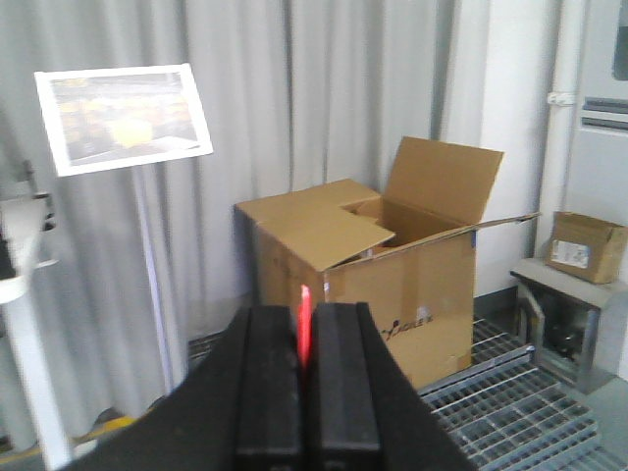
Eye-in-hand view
Estimate the distance that separates the surface at (490,111) and the surface at (130,330). -> 147 cm
What distance is there between the surface at (539,49) and the surface at (385,136)? -> 65 cm
Could you estimate how far the surface at (196,410) is from the camera? -> 7 cm
